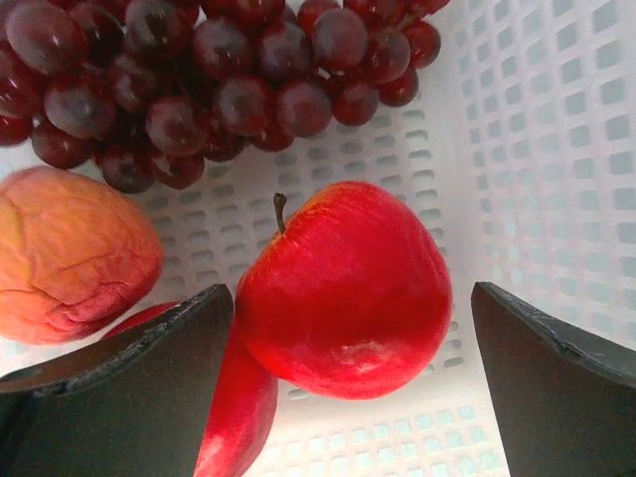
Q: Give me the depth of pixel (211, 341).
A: 13.1 cm.
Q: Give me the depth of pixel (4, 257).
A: 14.5 cm.
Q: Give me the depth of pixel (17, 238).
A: 14.6 cm.
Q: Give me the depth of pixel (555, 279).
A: 15.2 cm.
